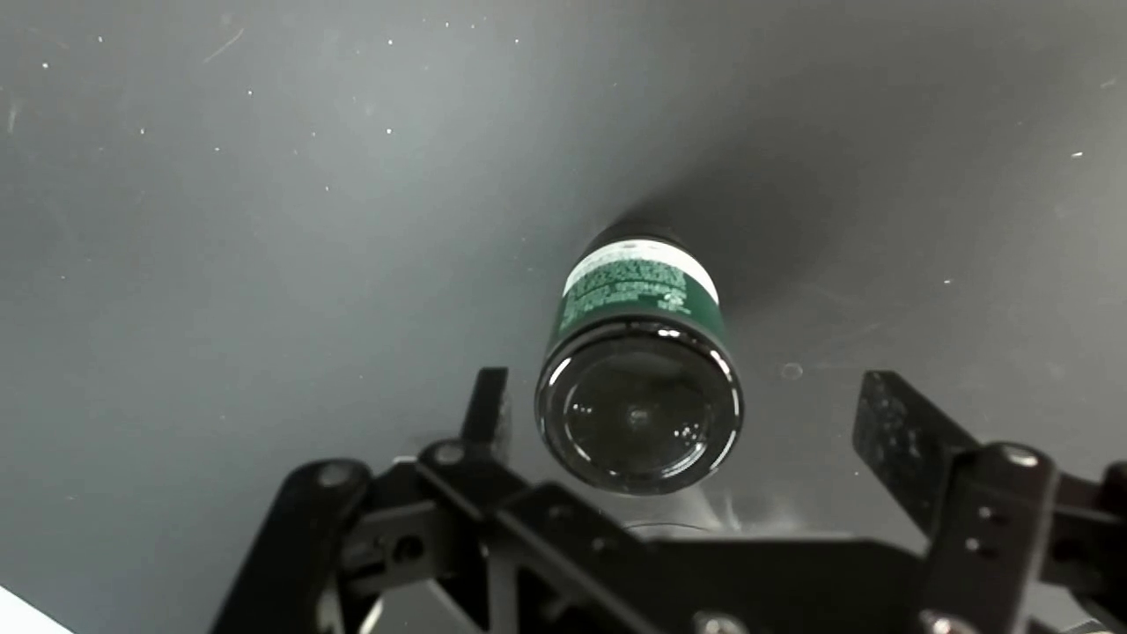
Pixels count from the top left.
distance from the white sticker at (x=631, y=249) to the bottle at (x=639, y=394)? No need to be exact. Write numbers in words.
Six centimetres.
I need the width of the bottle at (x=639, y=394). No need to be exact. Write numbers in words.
Six centimetres.
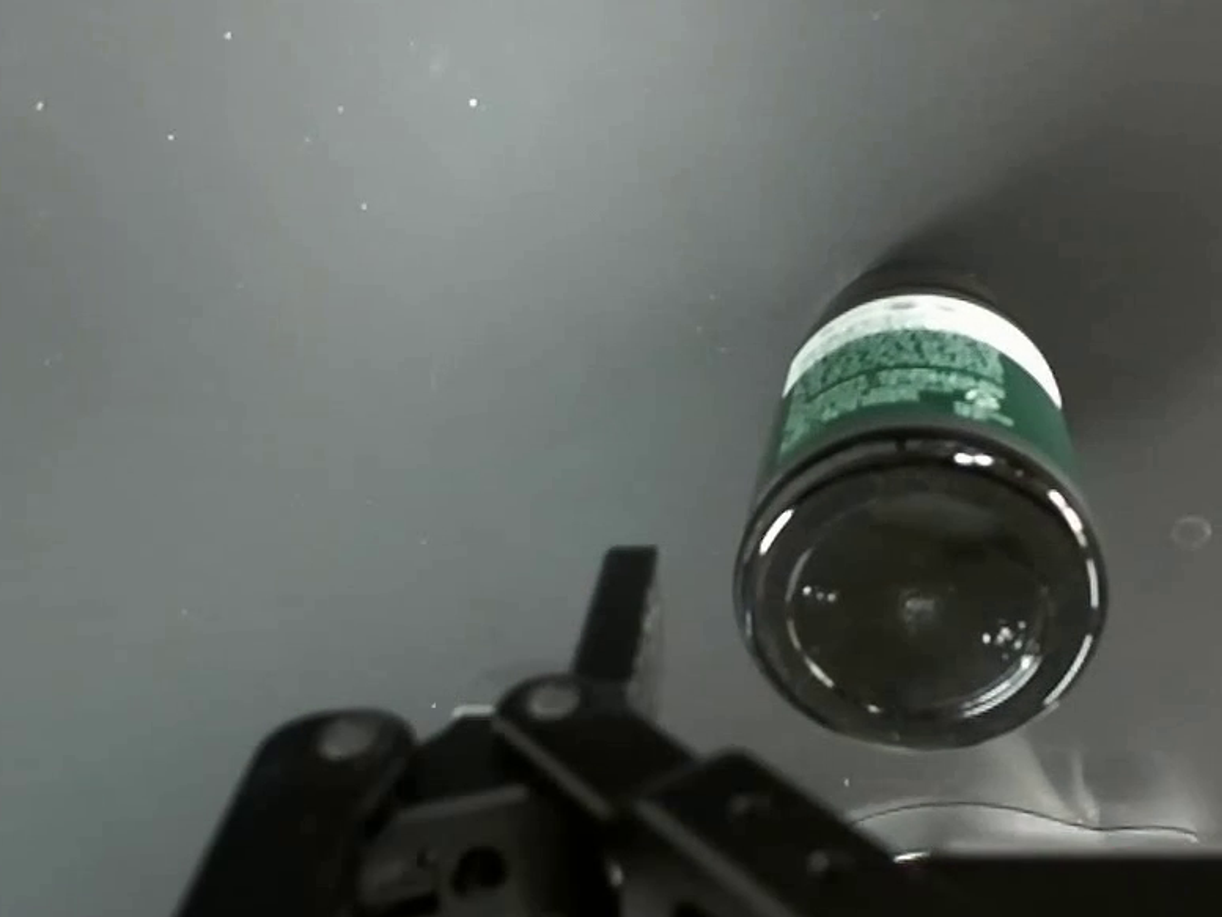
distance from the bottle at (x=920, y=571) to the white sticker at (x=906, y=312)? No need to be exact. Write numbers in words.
Six centimetres.
